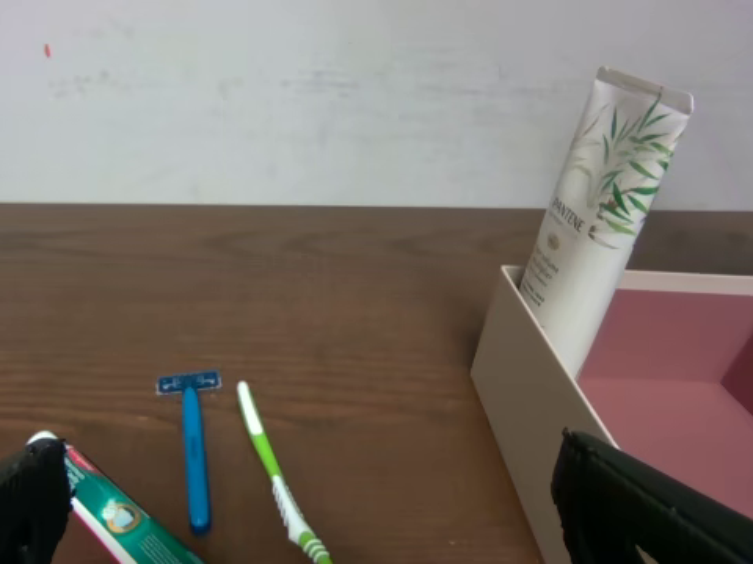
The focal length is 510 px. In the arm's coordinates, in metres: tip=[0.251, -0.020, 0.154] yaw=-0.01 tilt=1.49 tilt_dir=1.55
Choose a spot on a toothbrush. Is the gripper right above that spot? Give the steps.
Toothbrush: at (300, 531)
Spot straight below the gripper: below the picture
Offset right in the picture ≈ 0.011 m
Offset up in the picture ≈ 0.088 m
Picture right, in the arm's axes = (cos(yaw), sin(yaw)) = (cos(-0.01), sin(-0.01)) = (1.000, -0.010)
Picture up, in the arm's axes = (-sin(yaw), cos(yaw)) = (0.010, 1.000)
Move = offset right × picture right + offset up × picture up = 0.011 × (1.000, -0.010) + 0.088 × (0.010, 1.000) = (0.012, 0.088) m
New position = tip + move = (0.251, -0.020) + (0.012, 0.088) = (0.263, 0.068) m
Length of the move = √(0.012² + 0.088²) = 0.089 m
Lined up (within 0.02 m)? 0.089 ≥ 0.02, so no
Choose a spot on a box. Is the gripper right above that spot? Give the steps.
Box: at (683, 394)
Spot straight below the gripper: below the picture
Offset right in the picture ≈ 0.286 m
Offset up in the picture ≈ 0.206 m
Picture right, in the arm's axes = (cos(yaw), sin(yaw)) = (cos(-0.01), sin(-0.01)) = (1.000, -0.010)
Picture up, in the arm's axes = (-sin(yaw), cos(yaw)) = (0.010, 1.000)
Move = offset right × picture right + offset up × picture up = 0.286 × (1.000, -0.010) + 0.206 × (0.010, 1.000) = (0.288, 0.203) m
New position = tip + move = (0.251, -0.020) + (0.288, 0.203) = (0.539, 0.183) m
Length of the move = √(0.288² + 0.203²) = 0.352 m
Lined up (within 0.02 m)? 0.352 ≥ 0.02, so no
